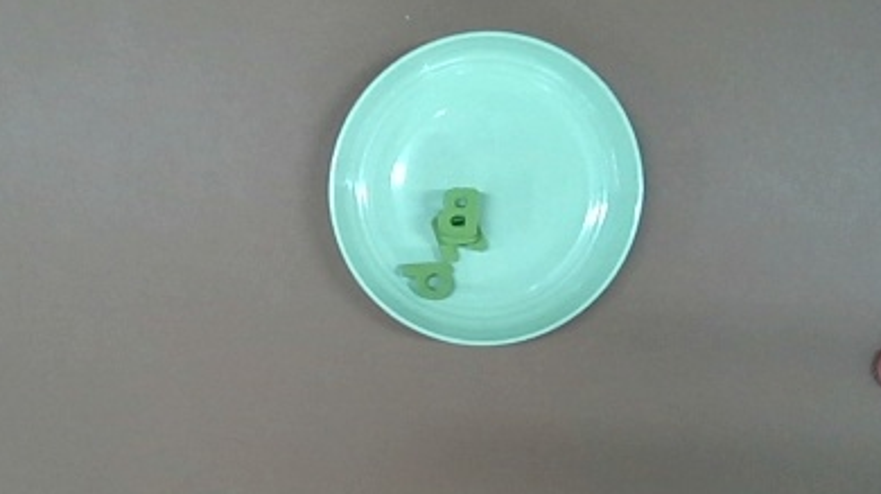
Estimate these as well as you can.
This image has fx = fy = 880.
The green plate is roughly 0.20 meters across.
